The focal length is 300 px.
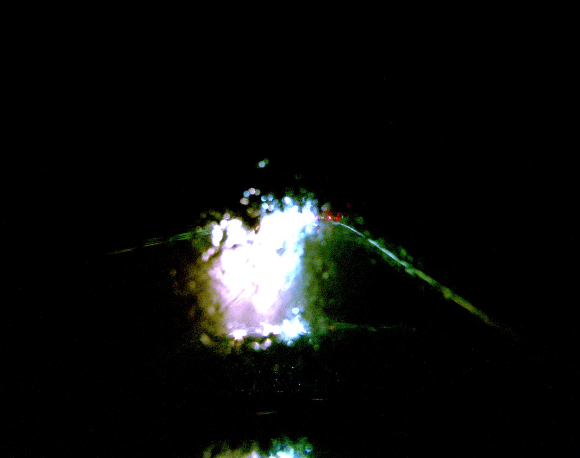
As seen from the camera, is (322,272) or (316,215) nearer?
(322,272)

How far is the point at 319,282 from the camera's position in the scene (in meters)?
6.70

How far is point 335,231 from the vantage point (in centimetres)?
2497

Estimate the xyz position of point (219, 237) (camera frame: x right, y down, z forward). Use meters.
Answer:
(-4.11, 0.44, 18.16)

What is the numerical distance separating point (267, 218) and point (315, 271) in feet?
23.3

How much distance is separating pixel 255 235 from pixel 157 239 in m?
4.69

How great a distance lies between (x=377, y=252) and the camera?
10.7 m

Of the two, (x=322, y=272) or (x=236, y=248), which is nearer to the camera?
(x=322, y=272)

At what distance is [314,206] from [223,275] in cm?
1791

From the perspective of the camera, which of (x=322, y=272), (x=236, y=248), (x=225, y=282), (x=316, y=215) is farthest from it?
(x=316, y=215)

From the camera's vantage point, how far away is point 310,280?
22.6 feet

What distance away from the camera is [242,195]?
42979mm

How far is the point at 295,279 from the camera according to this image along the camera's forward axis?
6.86 metres

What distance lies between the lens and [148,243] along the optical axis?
35.1 ft

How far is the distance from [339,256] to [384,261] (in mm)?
1559

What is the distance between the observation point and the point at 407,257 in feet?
27.7

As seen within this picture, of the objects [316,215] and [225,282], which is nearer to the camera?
[225,282]

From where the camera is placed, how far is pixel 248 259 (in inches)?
574

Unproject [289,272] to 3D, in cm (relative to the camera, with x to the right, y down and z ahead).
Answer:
(0, 110, 783)

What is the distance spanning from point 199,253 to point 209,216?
2.28 meters

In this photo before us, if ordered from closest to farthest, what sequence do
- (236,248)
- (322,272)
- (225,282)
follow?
1. (225,282)
2. (322,272)
3. (236,248)

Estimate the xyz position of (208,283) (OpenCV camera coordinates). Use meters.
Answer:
(-1.85, 1.21, 7.16)

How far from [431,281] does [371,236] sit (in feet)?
30.0
